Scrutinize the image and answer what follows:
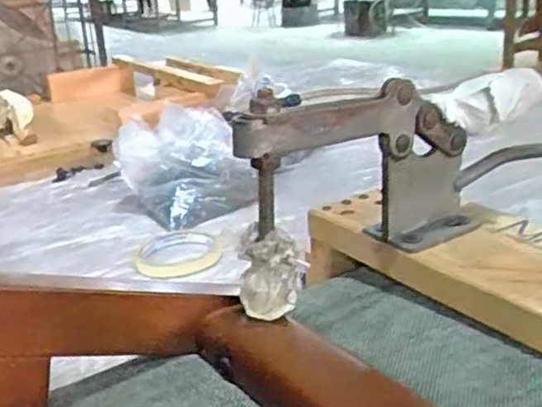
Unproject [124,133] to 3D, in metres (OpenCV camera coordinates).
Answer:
(-0.188, -0.091, 0.823)

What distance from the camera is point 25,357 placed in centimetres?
34.2

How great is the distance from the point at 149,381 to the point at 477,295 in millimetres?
198

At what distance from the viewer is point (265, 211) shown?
0.370 meters

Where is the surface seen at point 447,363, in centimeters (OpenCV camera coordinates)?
(9.6, 8.7, 35.3)

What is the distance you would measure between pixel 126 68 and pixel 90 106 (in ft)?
0.656

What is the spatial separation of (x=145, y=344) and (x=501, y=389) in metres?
0.196

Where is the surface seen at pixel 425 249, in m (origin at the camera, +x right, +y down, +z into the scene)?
(0.101, 0.030, 0.423)

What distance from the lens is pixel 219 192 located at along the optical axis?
791mm

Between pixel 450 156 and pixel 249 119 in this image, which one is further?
pixel 450 156

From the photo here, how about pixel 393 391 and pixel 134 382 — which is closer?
pixel 393 391

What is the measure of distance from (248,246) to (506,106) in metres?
0.209

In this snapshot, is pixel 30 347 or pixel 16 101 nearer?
pixel 30 347

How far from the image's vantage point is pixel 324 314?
42.6cm

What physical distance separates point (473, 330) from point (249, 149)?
0.169 metres

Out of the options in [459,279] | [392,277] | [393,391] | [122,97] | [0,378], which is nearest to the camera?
[393,391]

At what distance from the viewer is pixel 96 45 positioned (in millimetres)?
2465

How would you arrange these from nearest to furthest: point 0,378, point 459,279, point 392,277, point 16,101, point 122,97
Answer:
1. point 0,378
2. point 459,279
3. point 392,277
4. point 16,101
5. point 122,97

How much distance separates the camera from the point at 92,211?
856 mm

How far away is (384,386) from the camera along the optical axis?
1.017 ft

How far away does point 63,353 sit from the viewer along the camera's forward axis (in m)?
0.352

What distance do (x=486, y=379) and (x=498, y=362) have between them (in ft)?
0.061

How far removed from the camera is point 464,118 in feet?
1.433
